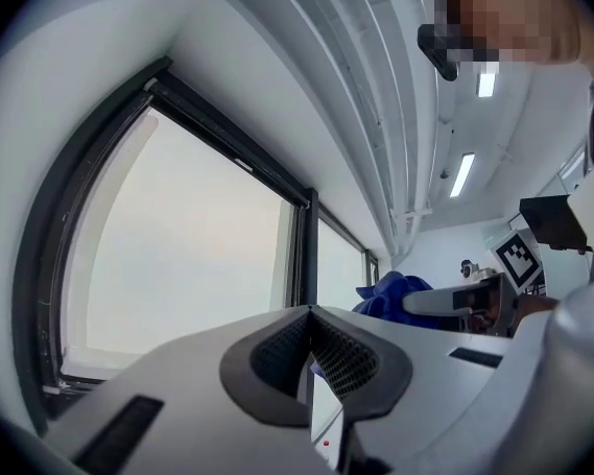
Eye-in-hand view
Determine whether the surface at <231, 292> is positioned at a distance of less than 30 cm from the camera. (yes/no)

no

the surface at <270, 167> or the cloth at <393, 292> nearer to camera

the cloth at <393, 292>

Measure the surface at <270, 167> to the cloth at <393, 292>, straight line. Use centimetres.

64.7 cm

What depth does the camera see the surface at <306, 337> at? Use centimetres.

9.7 cm

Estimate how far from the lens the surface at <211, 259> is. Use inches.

20.1 in

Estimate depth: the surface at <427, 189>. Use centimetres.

107.6 cm

